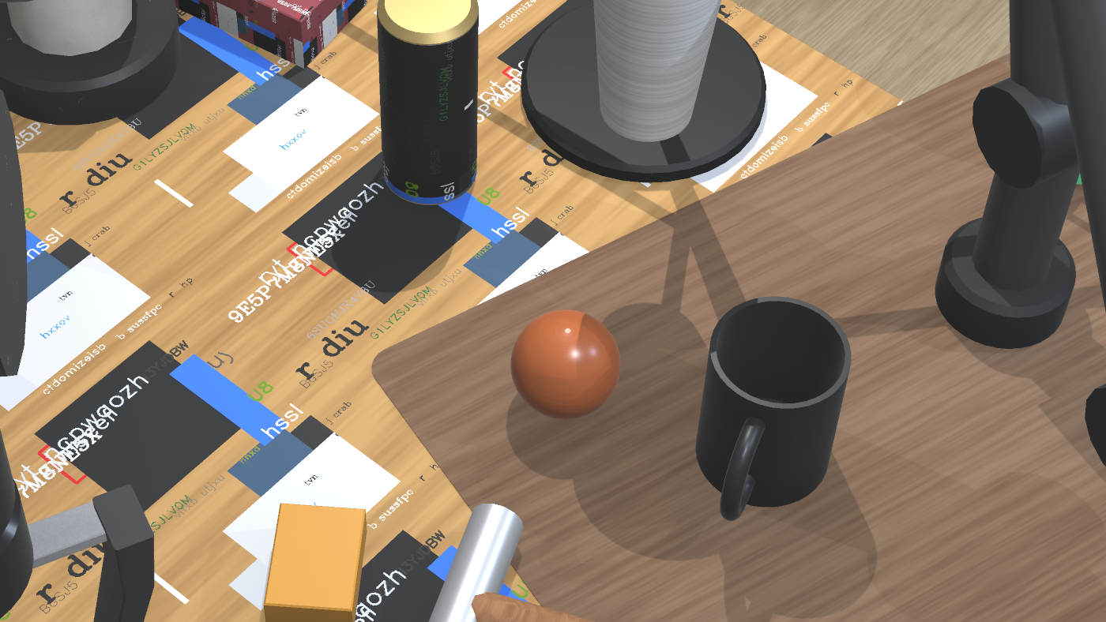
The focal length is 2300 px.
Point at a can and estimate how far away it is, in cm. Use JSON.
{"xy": [428, 97], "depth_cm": 121.5}
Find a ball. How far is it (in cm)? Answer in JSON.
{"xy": [566, 365], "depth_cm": 115.7}
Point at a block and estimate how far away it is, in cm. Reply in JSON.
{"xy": [315, 564], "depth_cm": 111.3}
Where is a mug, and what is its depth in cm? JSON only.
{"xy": [763, 432], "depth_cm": 112.0}
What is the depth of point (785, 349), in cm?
117.2
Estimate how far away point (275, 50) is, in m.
1.353
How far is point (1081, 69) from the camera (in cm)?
105.2
